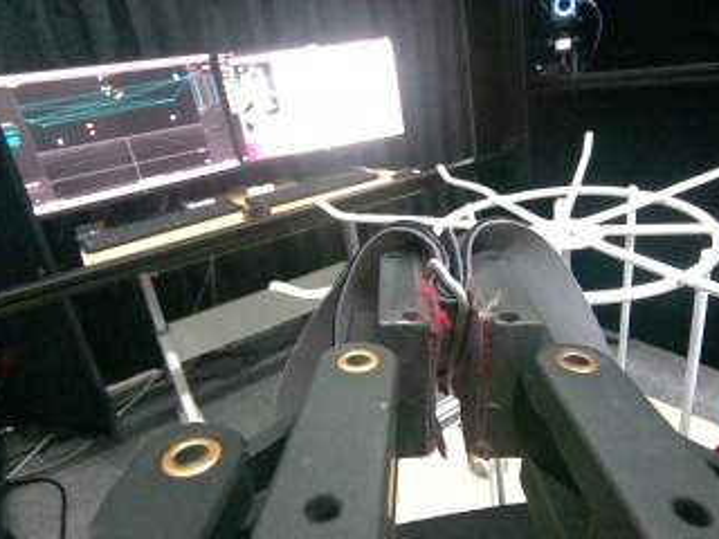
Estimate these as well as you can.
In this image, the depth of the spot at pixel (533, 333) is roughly 0.08 m.
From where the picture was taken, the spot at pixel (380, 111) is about 1.80 m away.
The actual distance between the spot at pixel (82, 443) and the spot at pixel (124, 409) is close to 0.18 m.
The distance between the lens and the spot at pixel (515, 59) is 1.41 m.
